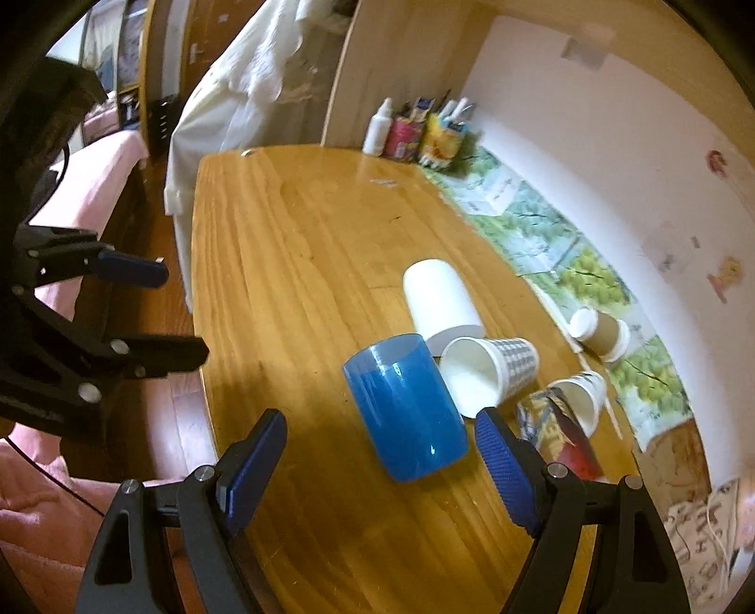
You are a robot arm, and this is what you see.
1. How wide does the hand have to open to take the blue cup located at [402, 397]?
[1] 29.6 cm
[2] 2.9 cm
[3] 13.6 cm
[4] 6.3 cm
4
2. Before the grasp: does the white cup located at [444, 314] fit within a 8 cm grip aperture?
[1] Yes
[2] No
1
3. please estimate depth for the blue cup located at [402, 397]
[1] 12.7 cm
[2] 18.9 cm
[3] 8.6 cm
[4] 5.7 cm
2
